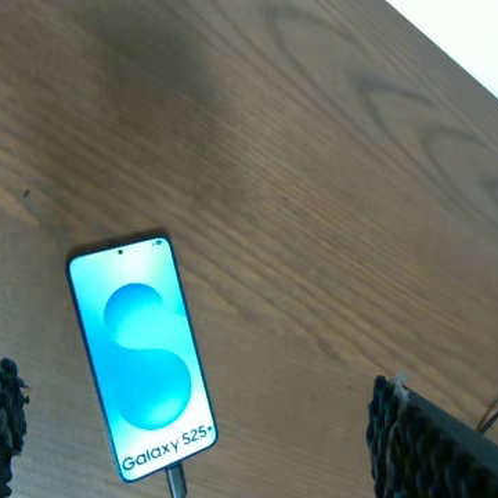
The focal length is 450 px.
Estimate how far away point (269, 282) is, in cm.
36.2
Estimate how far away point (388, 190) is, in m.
0.424
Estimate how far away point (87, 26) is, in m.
0.316
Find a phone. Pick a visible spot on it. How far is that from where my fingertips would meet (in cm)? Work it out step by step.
Where the fingertips would meet: at (195, 408), depth: about 9.5 cm
Phone: at (123, 278), depth: about 30.3 cm
Ahead = object depth - fingertip depth = 30.3 - 9.5 = 20.8 cm
Right of the fingertips: about -5.1 cm
Down from the fingertips: about -1.4 cm
Straight-line distance = sqrt(ahead^2 + right^2 + down^2) = sqrt(20.8^2 + (-5.1)^2 + (-1.4)^2) = 21.5 cm
